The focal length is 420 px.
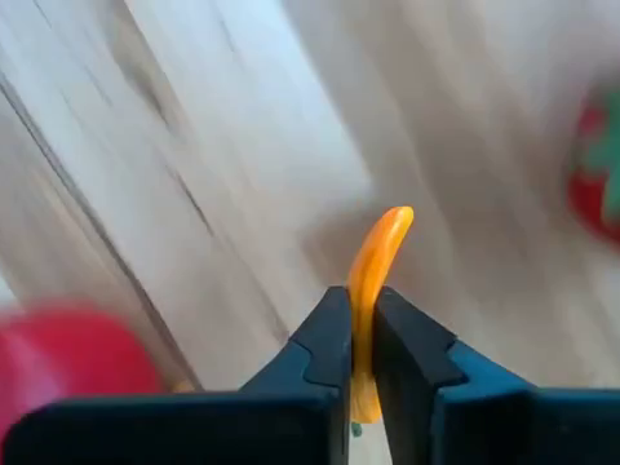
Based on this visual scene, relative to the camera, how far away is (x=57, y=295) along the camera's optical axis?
6.10 inches

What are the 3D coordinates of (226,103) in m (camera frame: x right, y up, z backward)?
(-0.027, 0.043, -0.141)

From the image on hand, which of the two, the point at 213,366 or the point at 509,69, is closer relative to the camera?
the point at 509,69

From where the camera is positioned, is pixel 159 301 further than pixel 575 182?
Yes

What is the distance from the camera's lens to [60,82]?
146 mm

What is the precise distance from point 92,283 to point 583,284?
0.17 metres

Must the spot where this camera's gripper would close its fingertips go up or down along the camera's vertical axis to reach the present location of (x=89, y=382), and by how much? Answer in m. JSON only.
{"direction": "down", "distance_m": 0.020}

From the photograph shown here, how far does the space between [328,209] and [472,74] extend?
0.208 ft

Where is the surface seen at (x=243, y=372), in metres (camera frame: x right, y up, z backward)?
(-0.024, -0.050, -0.151)

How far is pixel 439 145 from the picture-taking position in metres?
0.14

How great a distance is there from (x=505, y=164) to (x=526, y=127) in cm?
1.3

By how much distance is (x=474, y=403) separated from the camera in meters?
0.05

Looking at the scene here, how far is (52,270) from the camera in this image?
154mm

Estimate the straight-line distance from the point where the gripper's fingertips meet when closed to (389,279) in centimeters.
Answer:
3.6

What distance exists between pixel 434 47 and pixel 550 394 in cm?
12.3

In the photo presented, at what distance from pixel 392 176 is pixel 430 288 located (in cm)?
4.0

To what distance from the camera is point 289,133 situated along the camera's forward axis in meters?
0.14

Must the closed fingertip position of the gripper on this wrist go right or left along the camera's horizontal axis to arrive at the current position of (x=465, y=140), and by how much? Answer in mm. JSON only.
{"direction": "right", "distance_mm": 35}

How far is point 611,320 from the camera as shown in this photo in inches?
5.36

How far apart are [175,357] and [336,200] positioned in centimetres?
8.1

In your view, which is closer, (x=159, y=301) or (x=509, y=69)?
(x=509, y=69)

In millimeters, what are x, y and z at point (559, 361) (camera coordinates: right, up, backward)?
(86, -44, -139)

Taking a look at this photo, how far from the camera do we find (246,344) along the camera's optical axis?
15.0 cm

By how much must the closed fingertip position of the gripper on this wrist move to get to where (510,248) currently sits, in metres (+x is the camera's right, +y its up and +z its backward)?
(0.051, 0.014, -0.029)

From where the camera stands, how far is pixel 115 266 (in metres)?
0.15
